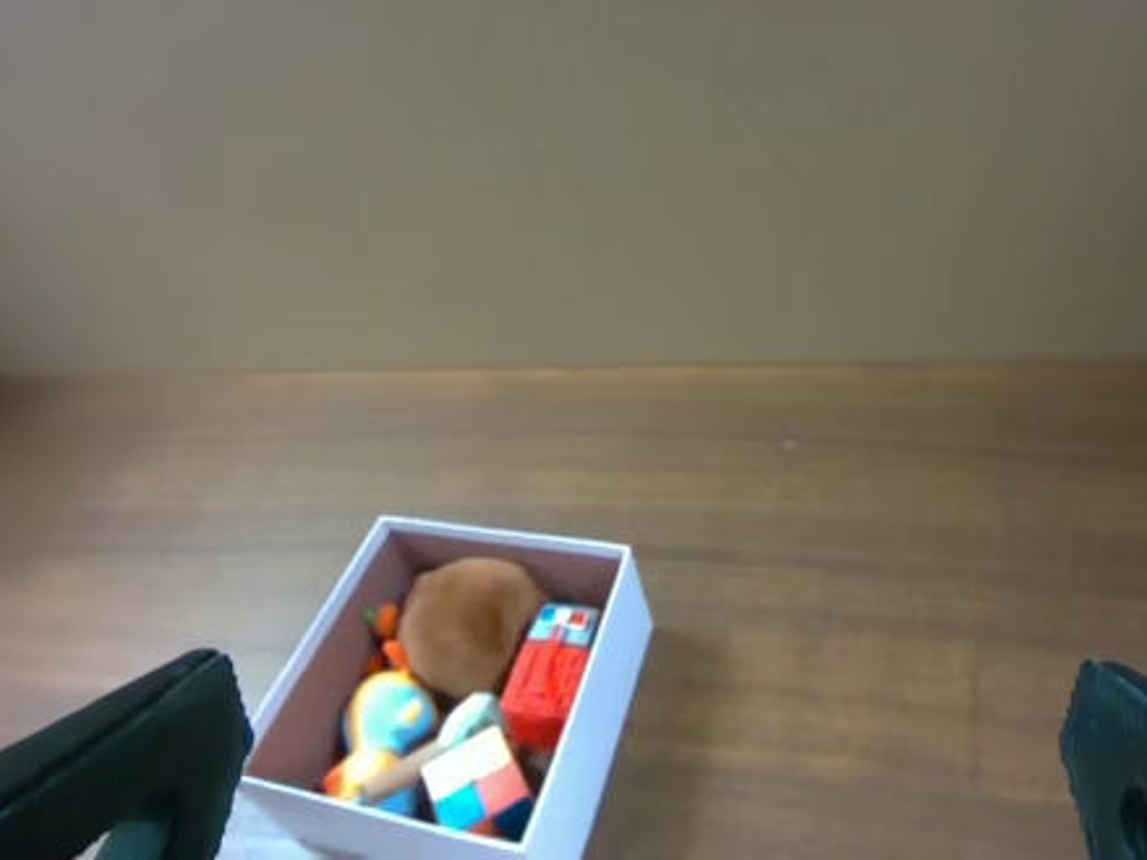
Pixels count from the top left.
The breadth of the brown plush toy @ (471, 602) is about 8 cm.
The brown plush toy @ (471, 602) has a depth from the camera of 54 cm.
